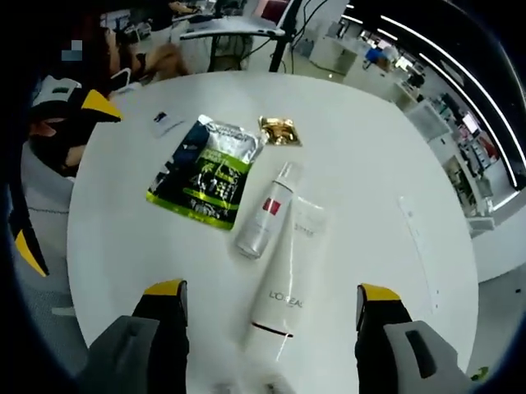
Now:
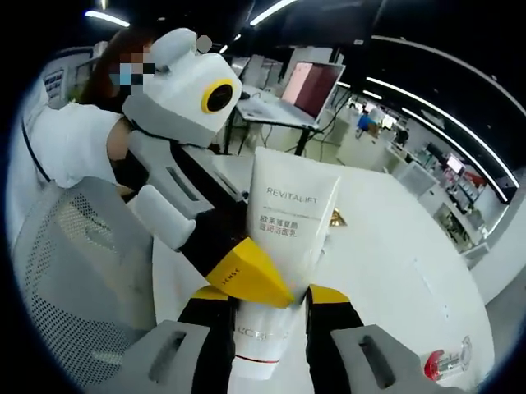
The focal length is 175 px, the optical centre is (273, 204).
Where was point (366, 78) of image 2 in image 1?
[381, 16]
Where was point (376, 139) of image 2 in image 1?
[386, 73]
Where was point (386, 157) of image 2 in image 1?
[396, 92]
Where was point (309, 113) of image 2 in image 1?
[272, 20]
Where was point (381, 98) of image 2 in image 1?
[397, 39]
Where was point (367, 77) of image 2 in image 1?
[381, 16]
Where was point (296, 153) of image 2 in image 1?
[270, 69]
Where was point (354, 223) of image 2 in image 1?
[316, 143]
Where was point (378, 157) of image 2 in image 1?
[386, 90]
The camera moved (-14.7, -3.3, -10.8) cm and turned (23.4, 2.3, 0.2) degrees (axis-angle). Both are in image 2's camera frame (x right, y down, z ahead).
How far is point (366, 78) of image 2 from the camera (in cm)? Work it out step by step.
In image 1: (381, 16)
Lens distortion: too large to triangulate
Depth by eye ≈ 365.3 cm
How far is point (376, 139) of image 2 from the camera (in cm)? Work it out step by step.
In image 1: (386, 73)
Lens distortion: too large to triangulate
Depth by eye ≈ 217.1 cm
